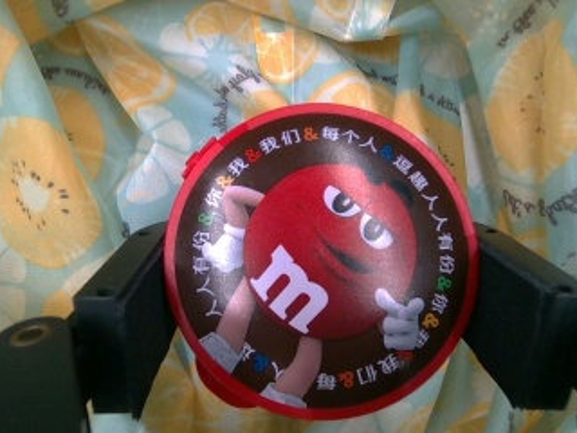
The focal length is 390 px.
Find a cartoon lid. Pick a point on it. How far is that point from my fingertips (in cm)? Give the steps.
Where the fingertips would meet: at (308, 239), depth ≈ 11.2 cm
Cartoon lid: at (321, 257), depth ≈ 7.9 cm
Ahead = object depth - fingertip depth = 7.9 - 11.2 = -3.3 cm
Right of the fingertips ≈ 0.0 cm
Down from the fingertips ≈ 0.2 cm
Distance = sqrt(ahead^2 + right^2 + down^2) = sqrt((-3.3)^2 + 0.0^2 + 0.2^2) = 3.3 cm
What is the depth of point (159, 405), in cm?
12.8
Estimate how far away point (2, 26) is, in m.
0.11
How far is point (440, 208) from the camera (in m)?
0.08
